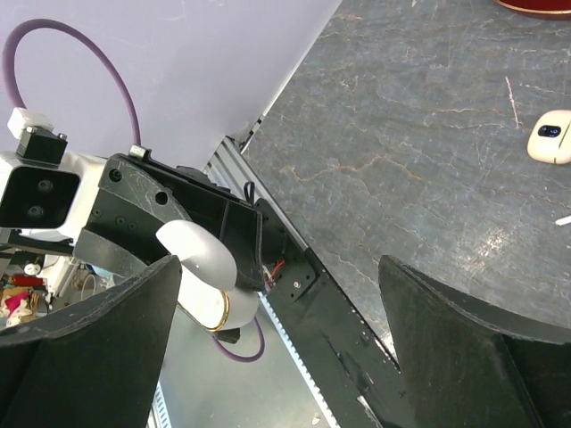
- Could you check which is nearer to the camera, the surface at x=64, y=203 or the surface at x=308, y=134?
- the surface at x=64, y=203
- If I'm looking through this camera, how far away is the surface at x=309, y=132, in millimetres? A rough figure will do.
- around 604 mm
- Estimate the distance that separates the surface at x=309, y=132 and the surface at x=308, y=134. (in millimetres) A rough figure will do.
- around 3 mm
